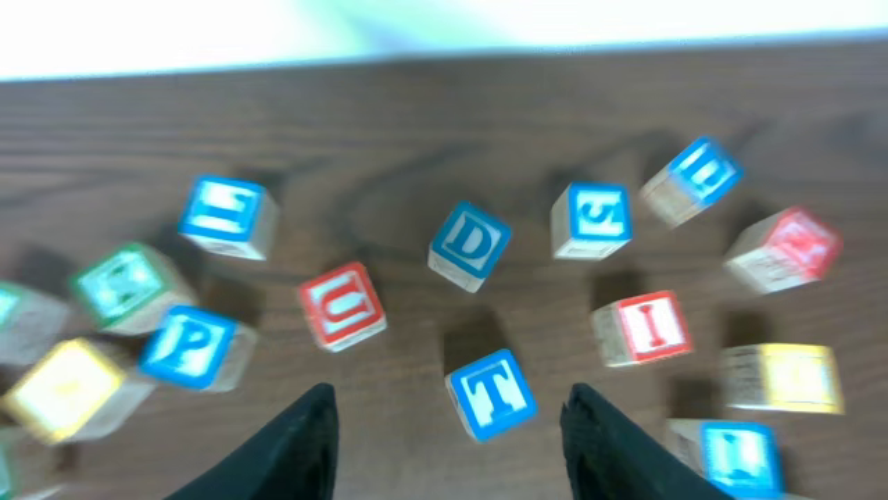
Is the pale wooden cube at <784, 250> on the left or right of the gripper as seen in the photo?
Right.

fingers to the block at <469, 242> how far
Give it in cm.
Approx. 12.3 cm.

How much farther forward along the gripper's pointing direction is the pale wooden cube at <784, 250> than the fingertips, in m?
Approx. 0.127 m.

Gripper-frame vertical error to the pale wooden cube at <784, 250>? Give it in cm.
Down: 2.5 cm.

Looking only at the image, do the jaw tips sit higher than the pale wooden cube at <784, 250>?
No.

